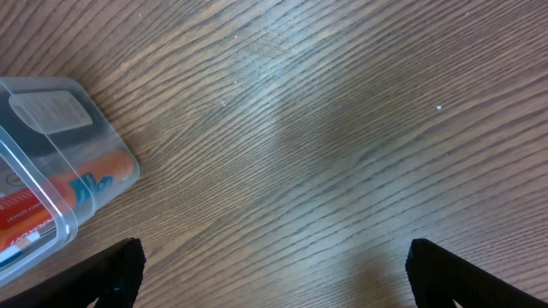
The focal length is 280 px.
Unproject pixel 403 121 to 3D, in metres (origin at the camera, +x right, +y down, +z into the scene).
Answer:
(0.103, -0.025, 0.216)

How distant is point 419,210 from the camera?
23.6 cm

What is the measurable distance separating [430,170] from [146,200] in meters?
0.261

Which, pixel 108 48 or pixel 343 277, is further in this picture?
pixel 343 277

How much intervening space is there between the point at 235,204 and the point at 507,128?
0.228 m

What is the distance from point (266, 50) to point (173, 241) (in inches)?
8.30

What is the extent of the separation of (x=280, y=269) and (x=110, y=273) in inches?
8.76

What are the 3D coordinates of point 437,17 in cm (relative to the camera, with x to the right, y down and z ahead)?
(11.6, -9.5, 19.2)

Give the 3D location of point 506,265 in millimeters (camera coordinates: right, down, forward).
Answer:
(204, 98, 238)

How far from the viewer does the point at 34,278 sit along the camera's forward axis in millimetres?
337

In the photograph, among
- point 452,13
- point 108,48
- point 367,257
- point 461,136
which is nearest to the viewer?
point 452,13

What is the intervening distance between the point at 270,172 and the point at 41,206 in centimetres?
16.2

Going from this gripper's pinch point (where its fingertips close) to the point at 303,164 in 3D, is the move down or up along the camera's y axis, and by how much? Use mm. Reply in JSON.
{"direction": "up", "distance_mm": 25}

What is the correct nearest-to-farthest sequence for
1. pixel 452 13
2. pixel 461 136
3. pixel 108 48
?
pixel 452 13
pixel 461 136
pixel 108 48

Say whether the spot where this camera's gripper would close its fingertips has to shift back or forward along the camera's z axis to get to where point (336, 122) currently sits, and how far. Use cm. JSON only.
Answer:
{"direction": "forward", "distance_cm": 13.0}

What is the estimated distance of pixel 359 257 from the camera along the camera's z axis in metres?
0.259

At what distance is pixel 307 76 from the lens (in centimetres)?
21.8

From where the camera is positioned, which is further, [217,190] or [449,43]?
[217,190]

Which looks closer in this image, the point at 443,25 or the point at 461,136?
the point at 443,25

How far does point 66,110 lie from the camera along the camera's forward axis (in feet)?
0.704

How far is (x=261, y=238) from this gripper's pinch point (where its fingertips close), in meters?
0.181

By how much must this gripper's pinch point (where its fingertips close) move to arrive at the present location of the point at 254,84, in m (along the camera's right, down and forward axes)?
(-0.013, -0.091, 0.131)

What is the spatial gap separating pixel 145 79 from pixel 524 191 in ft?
1.063

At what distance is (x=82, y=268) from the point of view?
7.0cm

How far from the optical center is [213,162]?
253mm

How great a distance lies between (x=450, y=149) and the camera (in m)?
0.217

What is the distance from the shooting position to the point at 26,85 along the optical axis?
196mm
